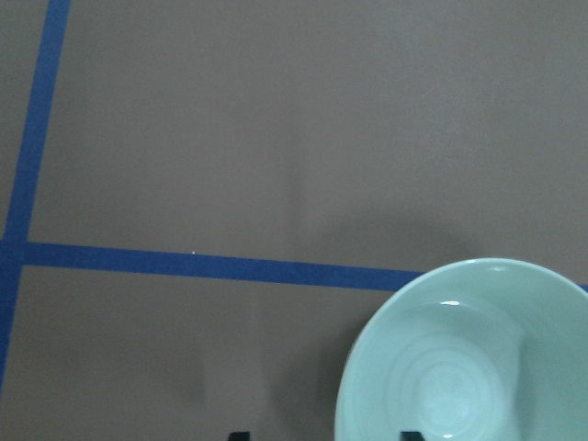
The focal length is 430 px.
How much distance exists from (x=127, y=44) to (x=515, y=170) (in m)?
0.198

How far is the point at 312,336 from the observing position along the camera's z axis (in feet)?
0.621

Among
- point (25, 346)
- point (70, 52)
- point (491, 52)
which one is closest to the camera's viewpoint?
point (25, 346)

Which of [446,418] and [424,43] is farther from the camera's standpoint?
[424,43]

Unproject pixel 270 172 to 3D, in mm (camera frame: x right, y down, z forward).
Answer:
(-11, -24, 199)

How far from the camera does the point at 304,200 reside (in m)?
0.198

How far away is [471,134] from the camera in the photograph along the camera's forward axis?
0.697 ft

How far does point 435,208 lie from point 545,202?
2.23 inches

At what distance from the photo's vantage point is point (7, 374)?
0.174 metres

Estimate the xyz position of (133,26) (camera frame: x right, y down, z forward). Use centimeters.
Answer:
(-7.7, -9.4, 20.3)

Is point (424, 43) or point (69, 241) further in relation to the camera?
point (424, 43)

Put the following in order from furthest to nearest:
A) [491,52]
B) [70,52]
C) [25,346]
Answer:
1. [491,52]
2. [70,52]
3. [25,346]

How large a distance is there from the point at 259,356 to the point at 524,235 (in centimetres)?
13.9

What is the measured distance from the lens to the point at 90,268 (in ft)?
0.603

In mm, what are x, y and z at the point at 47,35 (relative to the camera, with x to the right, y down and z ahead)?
(-116, -88, 199)

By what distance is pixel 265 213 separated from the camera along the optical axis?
0.641 ft

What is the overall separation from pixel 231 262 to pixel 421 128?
0.113m

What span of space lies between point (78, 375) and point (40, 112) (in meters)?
0.117

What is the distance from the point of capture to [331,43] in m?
0.212

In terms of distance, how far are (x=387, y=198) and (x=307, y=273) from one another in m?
0.052

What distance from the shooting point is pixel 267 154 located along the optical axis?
0.656 feet

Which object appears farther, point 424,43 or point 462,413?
point 424,43

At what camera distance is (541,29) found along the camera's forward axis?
227 mm
